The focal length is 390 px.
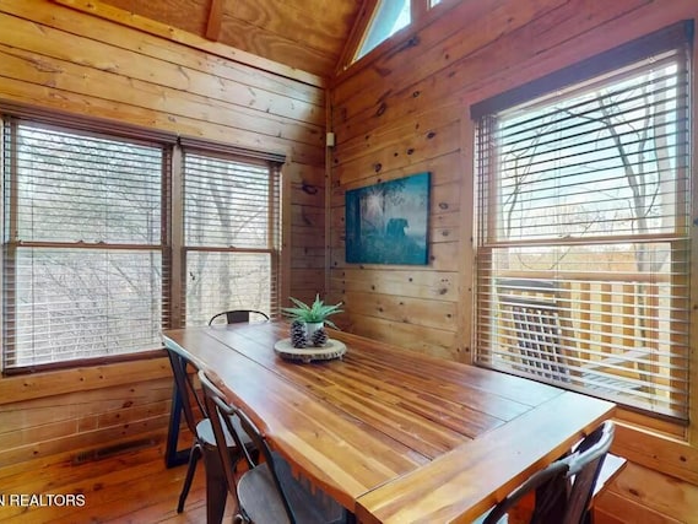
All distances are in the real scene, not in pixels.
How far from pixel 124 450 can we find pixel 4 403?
0.72 metres

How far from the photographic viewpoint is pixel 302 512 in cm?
124

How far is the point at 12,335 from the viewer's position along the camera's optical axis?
238cm

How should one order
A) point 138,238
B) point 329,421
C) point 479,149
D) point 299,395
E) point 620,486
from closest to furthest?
point 329,421 < point 299,395 < point 620,486 < point 479,149 < point 138,238

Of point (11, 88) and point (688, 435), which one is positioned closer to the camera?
point (688, 435)

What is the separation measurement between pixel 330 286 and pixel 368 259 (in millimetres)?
611

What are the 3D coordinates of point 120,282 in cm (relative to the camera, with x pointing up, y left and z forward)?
(-14, 154, 268)

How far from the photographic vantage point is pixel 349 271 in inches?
131

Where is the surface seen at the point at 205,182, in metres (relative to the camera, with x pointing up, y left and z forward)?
(0.61, 1.09, 3.00)

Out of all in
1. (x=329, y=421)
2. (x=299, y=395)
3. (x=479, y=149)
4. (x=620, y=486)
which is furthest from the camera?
(x=479, y=149)

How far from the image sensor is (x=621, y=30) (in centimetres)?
166

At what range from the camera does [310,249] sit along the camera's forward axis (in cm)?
350

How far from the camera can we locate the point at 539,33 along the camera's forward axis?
1.98 metres

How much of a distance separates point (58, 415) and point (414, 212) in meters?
2.61

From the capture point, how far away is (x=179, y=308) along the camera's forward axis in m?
2.86

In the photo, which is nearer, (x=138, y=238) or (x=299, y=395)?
(x=299, y=395)

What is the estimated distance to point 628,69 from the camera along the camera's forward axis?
1656 millimetres

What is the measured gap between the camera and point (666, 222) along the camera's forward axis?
5.12 ft

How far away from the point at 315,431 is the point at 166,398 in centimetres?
220

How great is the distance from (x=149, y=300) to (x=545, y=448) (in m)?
2.65

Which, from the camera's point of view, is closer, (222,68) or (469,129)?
(469,129)

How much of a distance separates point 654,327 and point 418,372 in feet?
3.36

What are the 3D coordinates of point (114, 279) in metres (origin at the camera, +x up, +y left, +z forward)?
(-0.12, 1.57, 2.66)
